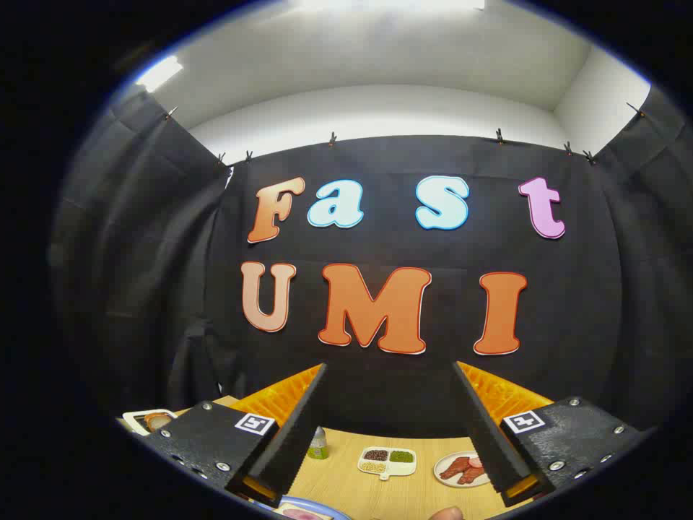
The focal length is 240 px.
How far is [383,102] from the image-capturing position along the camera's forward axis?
112.6 centimetres

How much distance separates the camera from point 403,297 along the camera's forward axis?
70.7 cm

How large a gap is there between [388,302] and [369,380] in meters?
0.322

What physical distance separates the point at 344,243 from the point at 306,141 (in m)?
0.816

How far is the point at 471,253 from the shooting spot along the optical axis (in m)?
0.659

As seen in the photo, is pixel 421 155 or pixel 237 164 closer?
pixel 421 155

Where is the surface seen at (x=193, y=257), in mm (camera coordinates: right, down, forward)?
(-811, -25, 1058)

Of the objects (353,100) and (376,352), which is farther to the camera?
(353,100)

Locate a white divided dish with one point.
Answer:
(387, 462)

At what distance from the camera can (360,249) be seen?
797 mm

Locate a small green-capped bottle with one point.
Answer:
(317,443)

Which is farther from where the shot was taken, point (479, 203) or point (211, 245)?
point (211, 245)

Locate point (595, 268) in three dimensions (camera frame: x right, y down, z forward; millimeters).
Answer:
(849, 20, 474)

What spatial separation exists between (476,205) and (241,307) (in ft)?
3.470

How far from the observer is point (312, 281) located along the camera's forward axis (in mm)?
847

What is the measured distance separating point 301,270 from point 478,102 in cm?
148.5

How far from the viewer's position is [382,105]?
112.1cm

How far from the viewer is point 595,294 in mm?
461

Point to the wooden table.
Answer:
(343, 484)

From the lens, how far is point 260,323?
938 mm

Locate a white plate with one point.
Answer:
(462, 469)

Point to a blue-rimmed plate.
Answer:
(312, 506)
